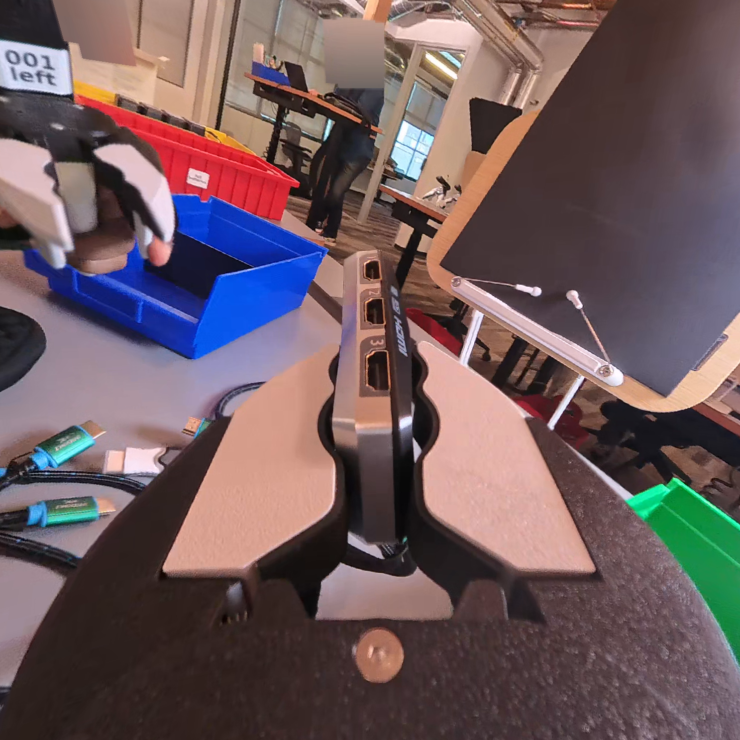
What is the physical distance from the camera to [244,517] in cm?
7.1

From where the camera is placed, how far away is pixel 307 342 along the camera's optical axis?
1.848ft

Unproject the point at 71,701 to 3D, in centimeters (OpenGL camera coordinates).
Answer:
(-3.6, -4.0, -4.9)

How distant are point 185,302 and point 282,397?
0.484 m

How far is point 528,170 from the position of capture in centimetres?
46.6

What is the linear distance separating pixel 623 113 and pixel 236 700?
0.561 metres

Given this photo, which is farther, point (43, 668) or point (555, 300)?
point (555, 300)

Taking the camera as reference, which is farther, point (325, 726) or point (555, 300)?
point (555, 300)

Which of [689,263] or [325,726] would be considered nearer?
[325,726]

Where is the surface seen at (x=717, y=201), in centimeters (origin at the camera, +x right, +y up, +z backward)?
(32.0, 15.6, -36.5)

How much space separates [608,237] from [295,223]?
83.0 centimetres

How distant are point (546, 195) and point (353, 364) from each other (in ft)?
1.476

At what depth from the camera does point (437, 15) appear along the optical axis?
16.249 feet

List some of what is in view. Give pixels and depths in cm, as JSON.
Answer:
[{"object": "blue bin", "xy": [211, 305], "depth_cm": 39.2}, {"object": "slim grey hub", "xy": [362, 310], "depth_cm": 11.6}]

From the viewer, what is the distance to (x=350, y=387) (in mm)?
92

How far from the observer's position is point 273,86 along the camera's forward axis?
10.865ft

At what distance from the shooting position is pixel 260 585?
6.1 centimetres

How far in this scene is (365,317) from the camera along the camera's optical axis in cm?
11.4
